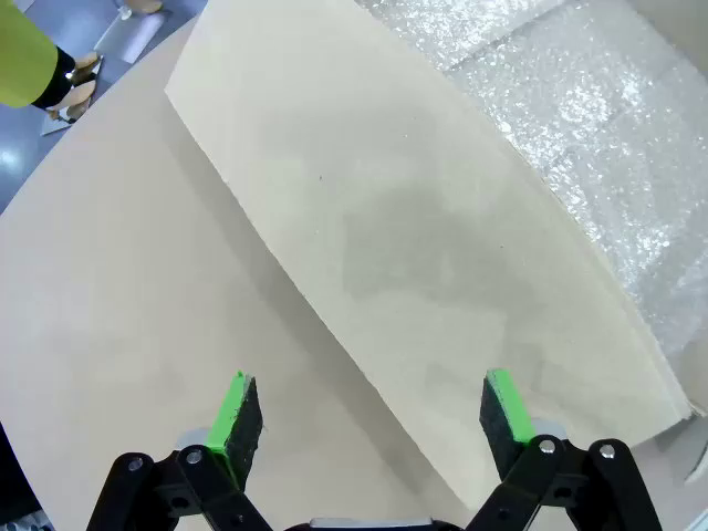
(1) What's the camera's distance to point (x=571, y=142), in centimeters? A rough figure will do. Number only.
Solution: 22
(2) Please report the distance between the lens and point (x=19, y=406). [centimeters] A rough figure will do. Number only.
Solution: 28
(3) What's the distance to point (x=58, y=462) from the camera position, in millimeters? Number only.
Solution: 267
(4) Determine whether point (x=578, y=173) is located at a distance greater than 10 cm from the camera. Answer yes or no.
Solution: Yes.
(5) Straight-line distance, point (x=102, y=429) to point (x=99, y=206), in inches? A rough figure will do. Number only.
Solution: 7
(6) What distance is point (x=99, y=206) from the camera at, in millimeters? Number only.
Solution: 281
